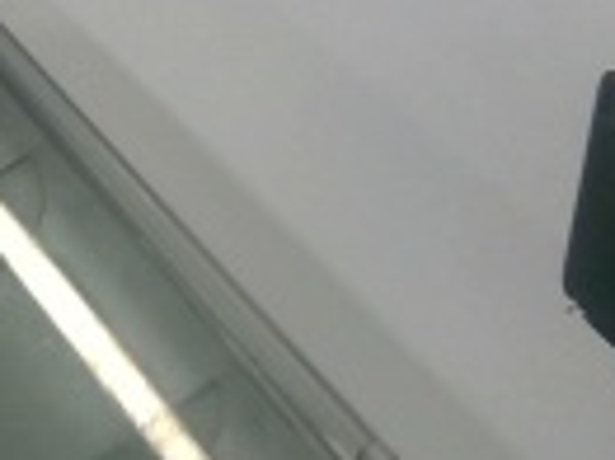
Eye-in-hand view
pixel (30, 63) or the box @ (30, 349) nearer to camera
the box @ (30, 349)
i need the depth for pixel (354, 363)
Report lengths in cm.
about 19.4cm
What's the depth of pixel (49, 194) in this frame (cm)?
about 21.4cm
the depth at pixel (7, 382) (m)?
about 0.189m
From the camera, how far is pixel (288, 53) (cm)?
about 23.8cm
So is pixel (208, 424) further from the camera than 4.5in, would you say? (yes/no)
yes
